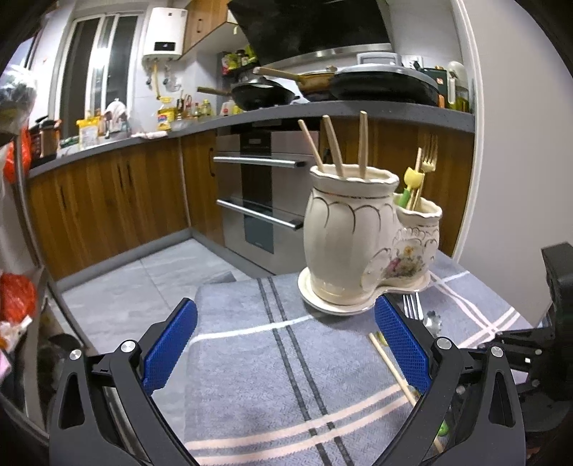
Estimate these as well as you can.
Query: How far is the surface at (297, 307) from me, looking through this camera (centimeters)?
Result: 24.9 centimeters
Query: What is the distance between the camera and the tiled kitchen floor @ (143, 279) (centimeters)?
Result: 106.9 centimeters
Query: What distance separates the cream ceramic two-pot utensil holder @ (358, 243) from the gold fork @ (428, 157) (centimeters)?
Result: 20.5 centimeters
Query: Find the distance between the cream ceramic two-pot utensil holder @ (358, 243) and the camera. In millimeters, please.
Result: 180 millimeters
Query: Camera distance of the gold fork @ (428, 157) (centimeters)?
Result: 25.9 centimeters
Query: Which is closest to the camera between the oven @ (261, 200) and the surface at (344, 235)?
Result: the surface at (344, 235)
